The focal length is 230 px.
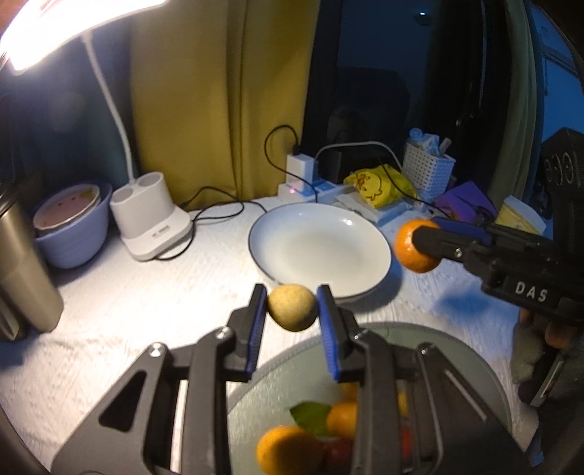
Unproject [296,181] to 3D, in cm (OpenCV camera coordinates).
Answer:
(1.1, -9.4, 37.2)

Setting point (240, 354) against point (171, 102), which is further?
point (171, 102)

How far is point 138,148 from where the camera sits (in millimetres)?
254

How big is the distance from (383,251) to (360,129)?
1.361 ft

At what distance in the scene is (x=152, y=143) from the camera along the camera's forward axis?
25.6cm

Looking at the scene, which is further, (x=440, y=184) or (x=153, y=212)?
(x=440, y=184)

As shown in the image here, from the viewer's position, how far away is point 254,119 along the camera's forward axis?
0.305 metres

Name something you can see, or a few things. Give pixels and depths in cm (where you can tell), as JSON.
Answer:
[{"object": "small tan-yellow round fruit", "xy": [292, 308], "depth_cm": 10.5}, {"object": "white plate", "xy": [321, 241], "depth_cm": 30.5}, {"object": "grey round tray", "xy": [474, 369]}, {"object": "orange", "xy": [406, 251], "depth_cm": 15.2}]

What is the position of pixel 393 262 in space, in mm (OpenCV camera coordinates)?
(144, 36, 288)

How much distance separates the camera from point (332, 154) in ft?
1.253

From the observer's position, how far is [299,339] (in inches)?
7.63

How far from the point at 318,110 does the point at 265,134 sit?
0.148 meters

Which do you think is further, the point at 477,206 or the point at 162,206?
the point at 477,206

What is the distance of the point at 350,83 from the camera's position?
16.20 inches

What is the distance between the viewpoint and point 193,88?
22.2 cm

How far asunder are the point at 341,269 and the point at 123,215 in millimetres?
293

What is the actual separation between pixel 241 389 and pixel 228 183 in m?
0.313

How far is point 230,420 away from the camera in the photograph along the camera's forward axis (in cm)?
12.3
